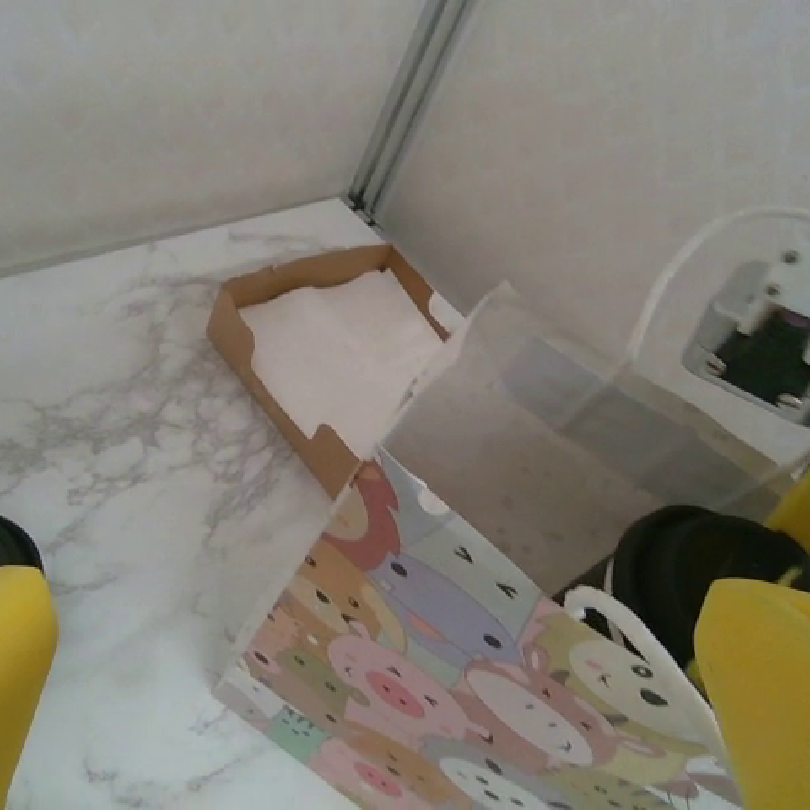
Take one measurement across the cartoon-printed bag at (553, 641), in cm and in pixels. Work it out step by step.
True span ≈ 13.5 cm
Opposite edges: (349, 486), (720, 767)
Span in pixels = sqrt((720 - 349)^2 + (767 - 486)^2) = 465 px
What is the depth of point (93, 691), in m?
0.361
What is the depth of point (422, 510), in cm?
19.0
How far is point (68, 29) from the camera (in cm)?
43.0
